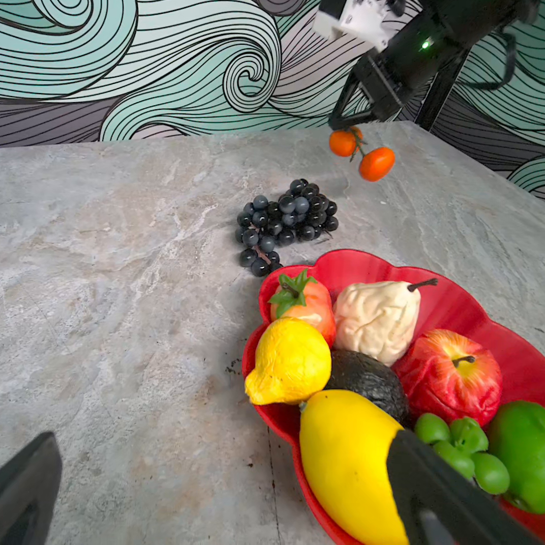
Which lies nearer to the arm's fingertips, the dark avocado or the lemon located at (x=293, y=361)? The lemon.
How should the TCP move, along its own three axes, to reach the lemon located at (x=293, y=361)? Right: 4.5 cm / down: 7.6 cm / forward: 10.5 cm.
